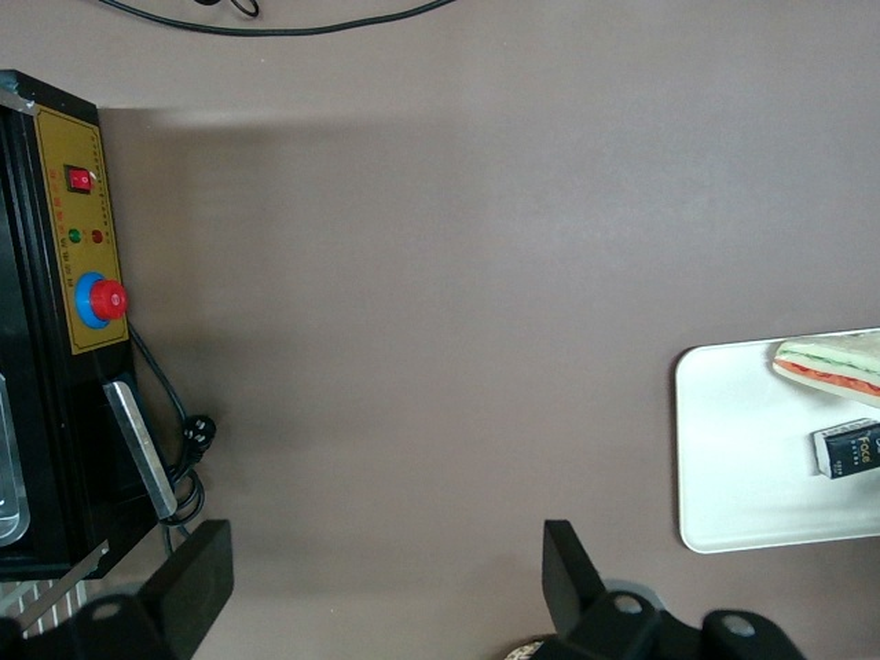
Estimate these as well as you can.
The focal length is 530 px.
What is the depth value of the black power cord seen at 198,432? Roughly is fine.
about 58 centimetres
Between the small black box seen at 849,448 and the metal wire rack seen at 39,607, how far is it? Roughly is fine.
about 80 centimetres
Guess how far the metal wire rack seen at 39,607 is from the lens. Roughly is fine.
about 41 centimetres
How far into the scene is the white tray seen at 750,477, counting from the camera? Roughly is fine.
about 63 centimetres
